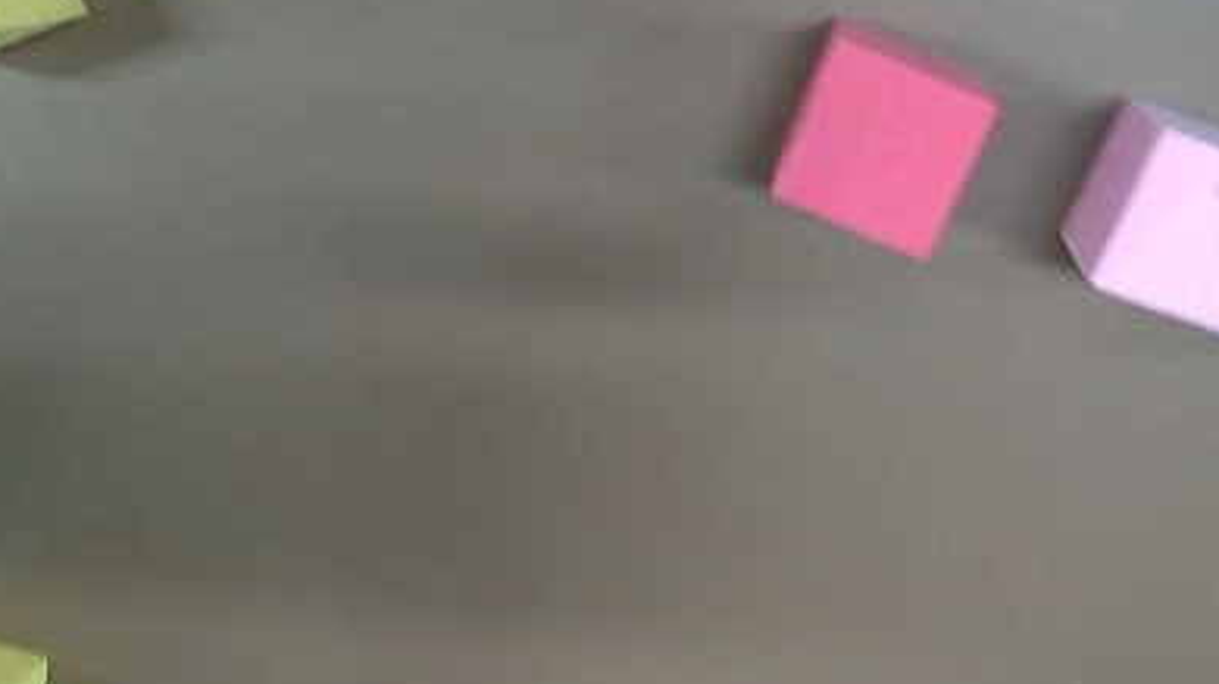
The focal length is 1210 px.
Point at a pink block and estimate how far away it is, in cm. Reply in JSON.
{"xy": [889, 132], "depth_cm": 41.4}
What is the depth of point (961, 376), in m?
0.499
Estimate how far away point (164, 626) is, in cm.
58.3
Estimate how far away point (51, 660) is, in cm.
59.7
